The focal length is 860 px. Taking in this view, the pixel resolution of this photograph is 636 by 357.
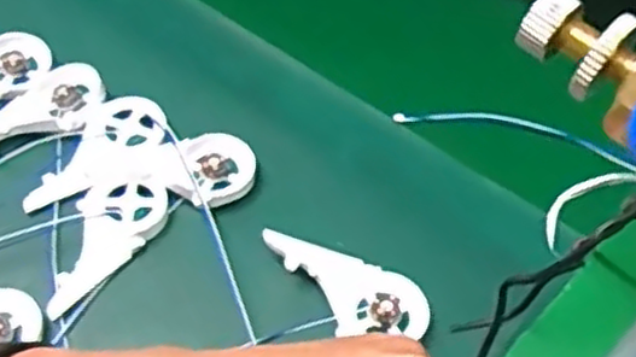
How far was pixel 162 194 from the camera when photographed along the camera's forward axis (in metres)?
0.476

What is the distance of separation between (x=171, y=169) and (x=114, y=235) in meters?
0.051

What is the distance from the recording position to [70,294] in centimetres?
45.0

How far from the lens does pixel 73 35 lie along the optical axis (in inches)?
23.39

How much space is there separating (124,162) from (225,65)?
10.4 centimetres

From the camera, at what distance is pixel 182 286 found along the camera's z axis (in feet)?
1.543

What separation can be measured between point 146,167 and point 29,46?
0.430 feet

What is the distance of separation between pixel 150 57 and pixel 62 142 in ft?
0.353

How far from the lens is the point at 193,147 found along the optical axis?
0.494 metres

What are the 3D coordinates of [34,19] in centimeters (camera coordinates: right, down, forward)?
(-19.8, -11.0, 59.7)

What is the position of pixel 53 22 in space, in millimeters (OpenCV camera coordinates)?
(-184, -108, 595)

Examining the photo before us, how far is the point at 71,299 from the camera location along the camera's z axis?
450mm

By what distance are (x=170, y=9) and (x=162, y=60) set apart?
35mm

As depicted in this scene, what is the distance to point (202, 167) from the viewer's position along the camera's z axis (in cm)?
49.0

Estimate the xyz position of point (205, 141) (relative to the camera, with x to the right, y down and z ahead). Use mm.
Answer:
(-65, -21, 497)

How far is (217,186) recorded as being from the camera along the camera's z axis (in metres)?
0.487

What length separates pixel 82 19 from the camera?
0.588 meters
